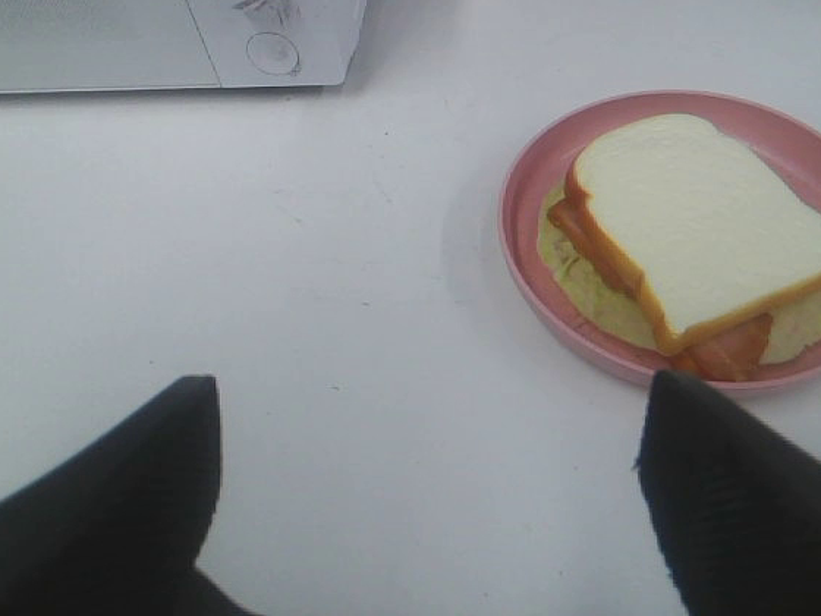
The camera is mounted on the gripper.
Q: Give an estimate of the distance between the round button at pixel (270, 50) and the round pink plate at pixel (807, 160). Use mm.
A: Around 351 millimeters.
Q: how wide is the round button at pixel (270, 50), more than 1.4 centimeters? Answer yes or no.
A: Yes.
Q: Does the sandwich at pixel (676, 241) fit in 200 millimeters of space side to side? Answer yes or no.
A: Yes.
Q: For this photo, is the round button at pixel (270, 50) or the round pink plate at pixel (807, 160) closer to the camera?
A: The round pink plate sits closer.
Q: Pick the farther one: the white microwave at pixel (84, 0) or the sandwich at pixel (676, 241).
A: The white microwave is further.
